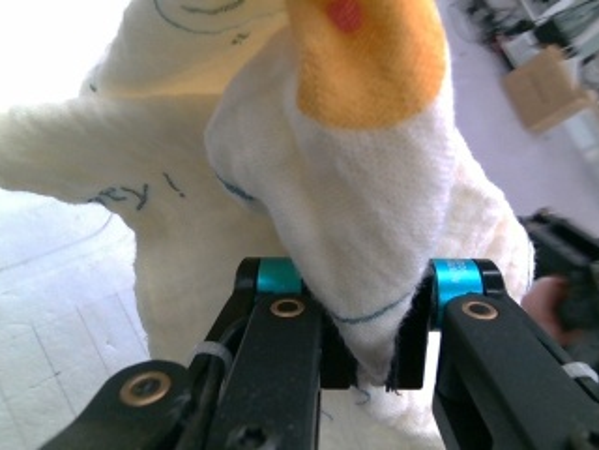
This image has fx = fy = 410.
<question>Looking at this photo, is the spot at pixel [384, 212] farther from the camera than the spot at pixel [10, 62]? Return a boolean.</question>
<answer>false</answer>
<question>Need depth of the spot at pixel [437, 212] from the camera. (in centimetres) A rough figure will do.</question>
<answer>7</answer>
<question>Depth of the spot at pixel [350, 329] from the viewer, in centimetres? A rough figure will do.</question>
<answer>8</answer>
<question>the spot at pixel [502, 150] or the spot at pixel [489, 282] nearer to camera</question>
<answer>spot at pixel [489, 282]</answer>
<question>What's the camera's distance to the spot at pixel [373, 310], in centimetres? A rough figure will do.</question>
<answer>8</answer>
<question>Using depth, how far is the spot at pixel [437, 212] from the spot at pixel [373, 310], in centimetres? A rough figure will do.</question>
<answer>2</answer>
